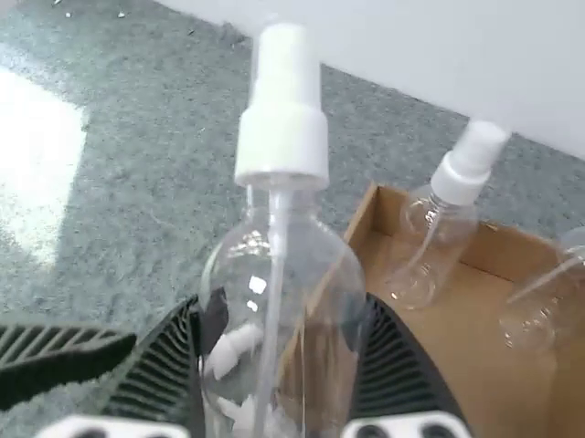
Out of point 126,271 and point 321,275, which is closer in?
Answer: point 321,275
